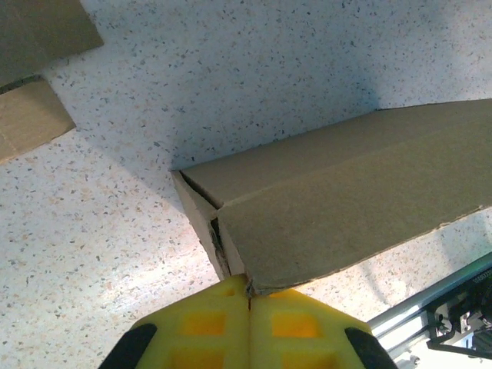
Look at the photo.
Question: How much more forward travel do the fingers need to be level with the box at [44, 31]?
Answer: 129 millimeters from the fingertips.

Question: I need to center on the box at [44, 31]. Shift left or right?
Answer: Left for the box at [44, 31].

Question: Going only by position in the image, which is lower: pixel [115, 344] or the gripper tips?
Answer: In the image, pixel [115, 344] appears lower than the gripper tips.

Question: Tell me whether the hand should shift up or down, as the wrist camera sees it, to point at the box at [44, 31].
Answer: Head up to aim at the box at [44, 31].

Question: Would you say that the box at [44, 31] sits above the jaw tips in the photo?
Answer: Yes.

